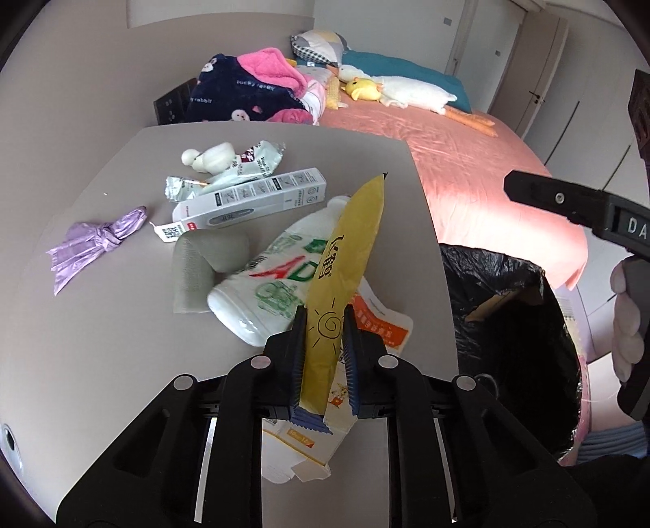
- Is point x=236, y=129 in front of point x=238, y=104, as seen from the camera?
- Yes
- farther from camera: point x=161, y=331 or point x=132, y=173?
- Point x=132, y=173
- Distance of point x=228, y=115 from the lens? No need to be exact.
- Approx. 432mm
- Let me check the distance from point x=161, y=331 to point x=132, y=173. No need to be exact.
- Approx. 249mm
